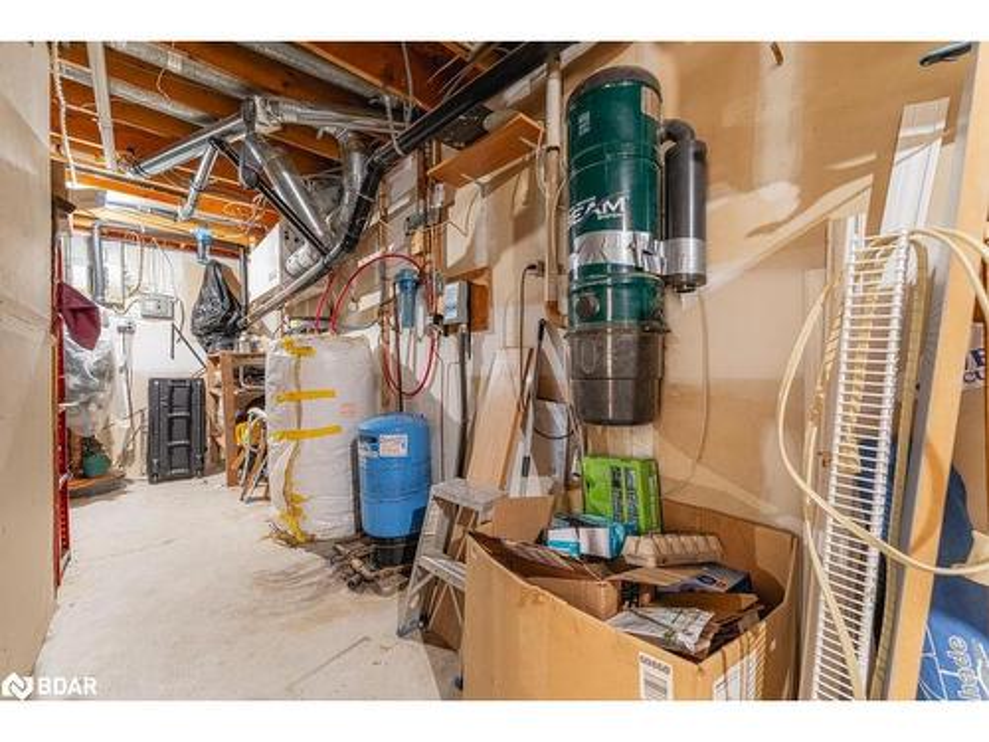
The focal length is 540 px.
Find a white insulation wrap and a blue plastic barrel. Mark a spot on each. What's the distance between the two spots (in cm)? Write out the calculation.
White insulation wrap: pixel (315, 432), depth ≈ 291.5 cm
Blue plastic barrel: pixel (394, 473), depth ≈ 255.9 cm
Offset in the image plane ≈ 52.2 cm
Depth offset = 291.5 - 255.9 = 35.6 cm
Straight-line distance = √(offset in the image plane² + depth offset²) = √(52.2² + 35.6²) = 63.2 cm
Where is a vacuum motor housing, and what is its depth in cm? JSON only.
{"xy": [626, 242], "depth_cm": 158.4}
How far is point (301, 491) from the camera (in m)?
2.915
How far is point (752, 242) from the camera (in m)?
1.623
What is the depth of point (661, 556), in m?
1.576
